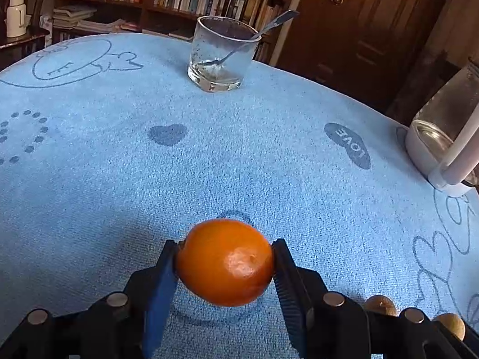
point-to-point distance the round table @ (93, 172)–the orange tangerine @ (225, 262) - 13 cm
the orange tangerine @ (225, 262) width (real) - 4 cm
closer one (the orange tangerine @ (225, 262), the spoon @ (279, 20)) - The orange tangerine
